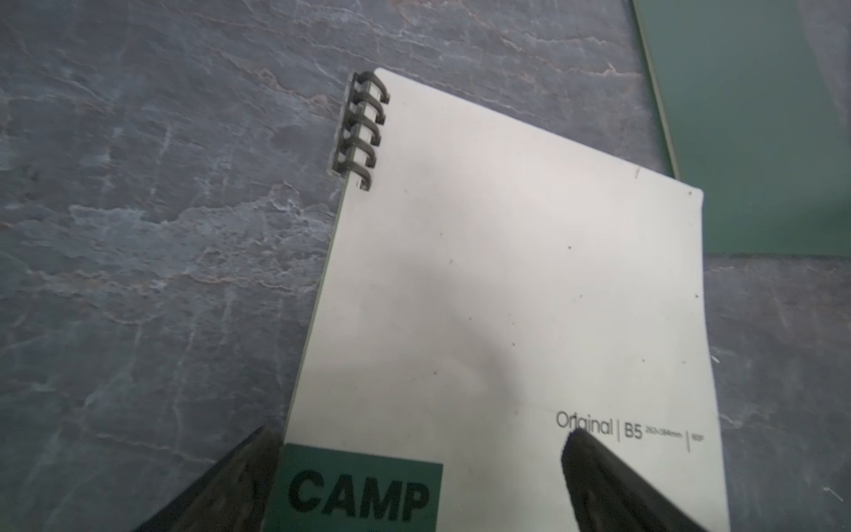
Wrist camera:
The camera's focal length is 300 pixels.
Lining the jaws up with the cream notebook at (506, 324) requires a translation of 0.03 meters to the right and 0.01 meters up.
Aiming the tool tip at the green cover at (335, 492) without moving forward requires 0.03 meters to the left and 0.02 meters down.
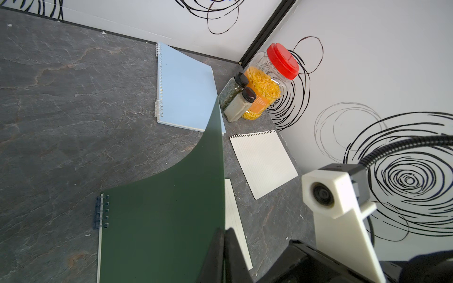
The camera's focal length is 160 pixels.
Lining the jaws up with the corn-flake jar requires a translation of 0.13 meters to the right and 0.05 meters up.
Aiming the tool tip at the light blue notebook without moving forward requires 0.11 meters to the left and 0.01 meters up.
